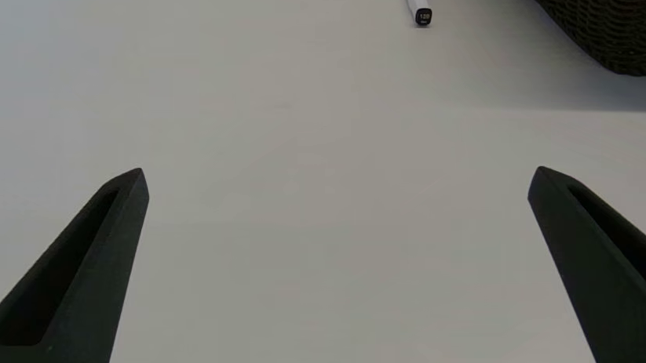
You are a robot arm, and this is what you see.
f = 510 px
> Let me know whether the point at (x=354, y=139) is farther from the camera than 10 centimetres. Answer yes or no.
yes
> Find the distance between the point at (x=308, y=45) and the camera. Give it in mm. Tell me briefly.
The distance from the camera to the point at (x=308, y=45) is 391 millimetres.
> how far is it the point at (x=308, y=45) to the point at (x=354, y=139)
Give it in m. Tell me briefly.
The point at (x=308, y=45) and the point at (x=354, y=139) sit about 0.124 metres from each other.
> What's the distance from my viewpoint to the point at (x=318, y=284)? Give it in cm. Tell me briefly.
In this image, the depth of the point at (x=318, y=284) is roughly 21.7 centimetres.
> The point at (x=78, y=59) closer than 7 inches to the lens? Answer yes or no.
no
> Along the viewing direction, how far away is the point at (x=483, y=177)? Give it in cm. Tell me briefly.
Along the camera's viewing axis, the point at (x=483, y=177) is 27.7 centimetres out.
